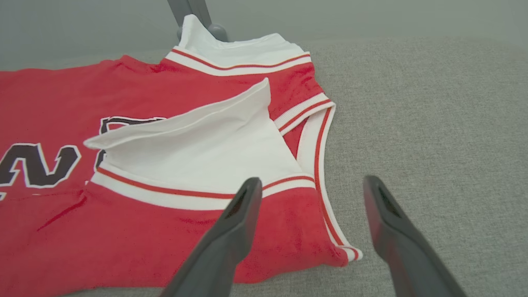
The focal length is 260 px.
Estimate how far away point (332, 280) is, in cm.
16.5
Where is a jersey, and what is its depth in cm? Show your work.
Position in the image: (109, 233)
Edges: (128, 125), (160, 285)
Size in pixels = √((160 - 128)² + (285 - 125)²) = 163 px
True size ≈ 11.1 cm
Depth = focal length × true size / size in pixels = 260 × 11.1 / 163 = 17.7 cm
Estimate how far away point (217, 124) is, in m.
0.20
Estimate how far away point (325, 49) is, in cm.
30.9
